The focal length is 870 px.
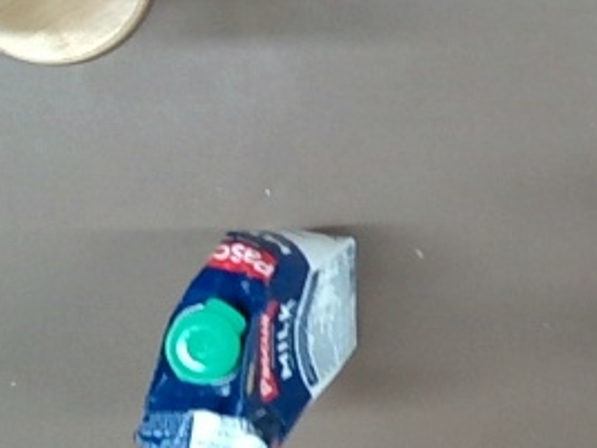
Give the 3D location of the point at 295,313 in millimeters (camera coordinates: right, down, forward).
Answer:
(0, 43, 422)

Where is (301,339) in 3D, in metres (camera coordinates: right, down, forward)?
(0.003, 0.058, 0.440)

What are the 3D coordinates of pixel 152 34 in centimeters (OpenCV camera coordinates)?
(-8.6, -11.5, 54.9)

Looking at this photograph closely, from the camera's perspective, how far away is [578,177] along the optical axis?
521 mm

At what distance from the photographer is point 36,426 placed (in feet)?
1.960

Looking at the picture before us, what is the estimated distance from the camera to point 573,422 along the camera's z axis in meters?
0.544

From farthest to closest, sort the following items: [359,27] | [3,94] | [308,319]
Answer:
[3,94] > [359,27] > [308,319]

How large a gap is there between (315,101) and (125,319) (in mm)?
186

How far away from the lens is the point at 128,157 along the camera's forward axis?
0.562 m

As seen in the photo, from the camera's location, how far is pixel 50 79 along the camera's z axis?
0.562 metres

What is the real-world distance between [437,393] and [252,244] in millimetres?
215

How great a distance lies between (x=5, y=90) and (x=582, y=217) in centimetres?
36.6

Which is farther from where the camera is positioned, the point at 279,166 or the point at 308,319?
the point at 279,166

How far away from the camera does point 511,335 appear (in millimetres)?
542

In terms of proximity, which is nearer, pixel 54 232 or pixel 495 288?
pixel 495 288

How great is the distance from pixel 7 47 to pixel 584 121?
1.154 feet

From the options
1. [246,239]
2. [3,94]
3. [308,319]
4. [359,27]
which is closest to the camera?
[246,239]

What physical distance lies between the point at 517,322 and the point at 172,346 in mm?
256

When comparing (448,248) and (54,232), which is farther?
(54,232)

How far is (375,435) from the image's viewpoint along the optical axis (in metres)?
0.565

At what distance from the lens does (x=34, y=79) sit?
56.4 centimetres

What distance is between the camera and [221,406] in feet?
1.215

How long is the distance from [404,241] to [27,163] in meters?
0.239
